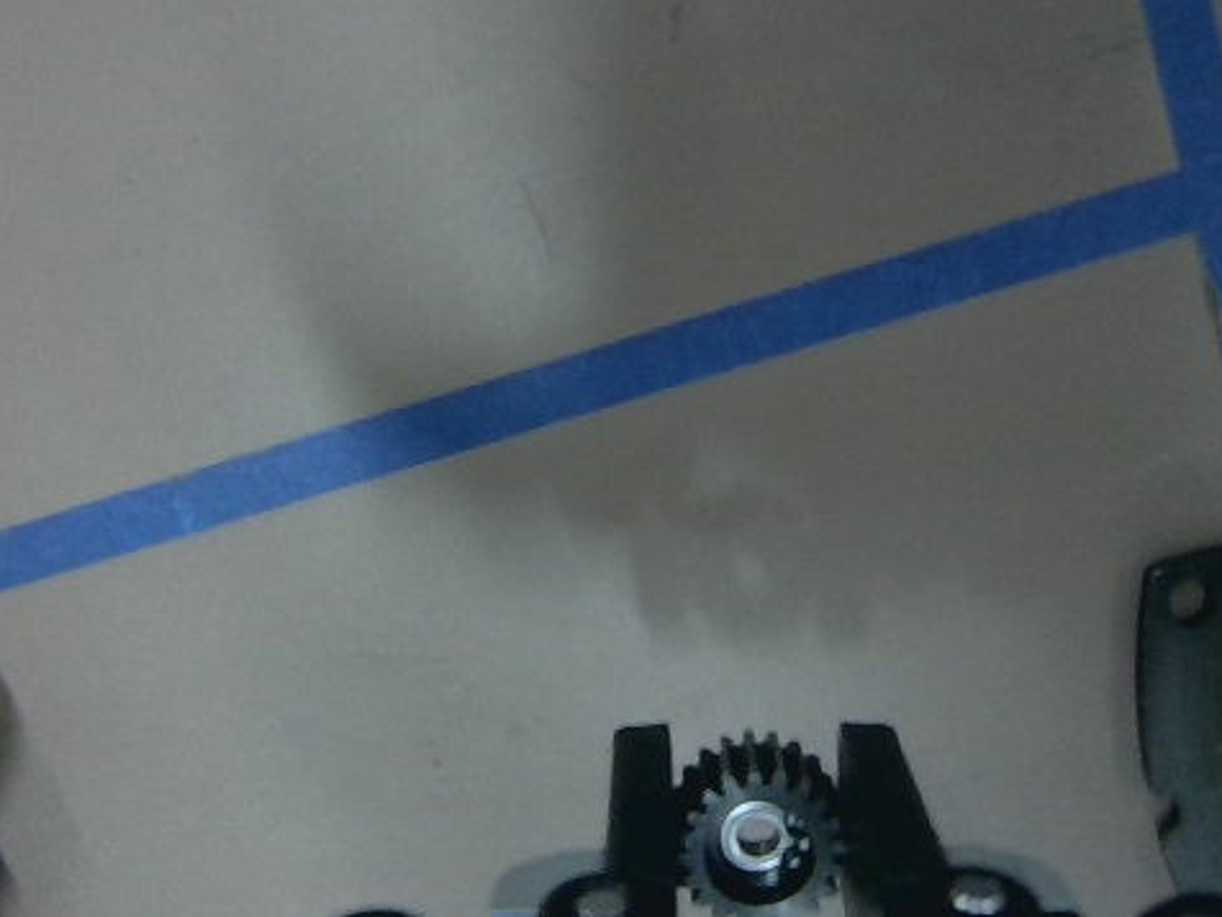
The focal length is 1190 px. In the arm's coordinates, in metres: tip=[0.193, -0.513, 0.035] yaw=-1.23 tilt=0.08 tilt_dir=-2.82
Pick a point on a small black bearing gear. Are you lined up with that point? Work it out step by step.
Small black bearing gear: pixel (753, 851)
Spot straight below the gripper: (753, 799)
Offset right in the picture: about 0.000 m
Offset up in the picture: about -0.003 m
Picture right, in the arm's axes = (cos(yaw), sin(yaw)) = (cos(-1.23), sin(-1.23)) = (0.334, -0.942)
Picture up, in the arm's axes = (-sin(yaw), cos(yaw)) = (0.942, 0.334)
Move = offset right * picture right + offset up * picture up = 0.000 * (0.334, -0.942) + (-0.003) * (0.942, 0.334) = (-0.003, -0.001) m
Target = tip + move = (0.193, -0.513) + (-0.003, -0.001) = (0.190, -0.514) m
Distance to move = sqrt((-0.003)^2 + (-0.001)^2) = 0.003 m
Lined up (within 0.02 m)? 0.003 < 0.02, so yes
